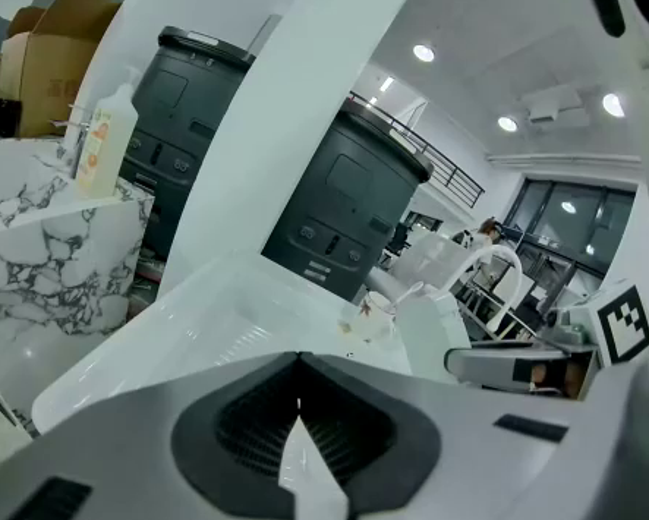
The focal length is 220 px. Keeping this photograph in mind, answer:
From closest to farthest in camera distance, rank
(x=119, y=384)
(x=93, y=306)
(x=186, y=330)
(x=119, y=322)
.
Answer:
(x=119, y=384)
(x=186, y=330)
(x=93, y=306)
(x=119, y=322)

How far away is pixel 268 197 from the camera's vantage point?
1.524 feet

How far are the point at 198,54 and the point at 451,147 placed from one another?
7233 millimetres

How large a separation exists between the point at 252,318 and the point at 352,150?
2.143 feet

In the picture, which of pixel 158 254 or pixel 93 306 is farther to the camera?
pixel 158 254

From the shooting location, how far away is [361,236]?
2.925 feet

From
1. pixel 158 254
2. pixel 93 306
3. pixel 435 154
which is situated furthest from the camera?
pixel 435 154

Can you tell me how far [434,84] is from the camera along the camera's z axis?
458.3cm

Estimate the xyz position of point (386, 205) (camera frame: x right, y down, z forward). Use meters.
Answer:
(0.249, -0.214, 0.866)

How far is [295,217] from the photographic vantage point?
2.567 feet

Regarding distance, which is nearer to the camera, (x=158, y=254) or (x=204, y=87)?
(x=204, y=87)

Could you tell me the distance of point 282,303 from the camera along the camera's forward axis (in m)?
0.437

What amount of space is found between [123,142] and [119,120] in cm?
5.3

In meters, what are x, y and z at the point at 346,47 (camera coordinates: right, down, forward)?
(0.062, -0.453, 0.361)

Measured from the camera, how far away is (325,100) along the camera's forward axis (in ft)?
1.320

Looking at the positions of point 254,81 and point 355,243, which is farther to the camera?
point 355,243

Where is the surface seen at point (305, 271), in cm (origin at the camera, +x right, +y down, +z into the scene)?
(-7.5, 4.7, 87.9)

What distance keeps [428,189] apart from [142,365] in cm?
736.5

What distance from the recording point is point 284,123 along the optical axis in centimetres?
41.3

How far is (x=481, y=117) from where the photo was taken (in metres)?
4.916

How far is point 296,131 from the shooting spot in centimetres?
42.1

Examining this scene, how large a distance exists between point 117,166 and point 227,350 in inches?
19.29

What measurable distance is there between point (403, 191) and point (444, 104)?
21.594 feet
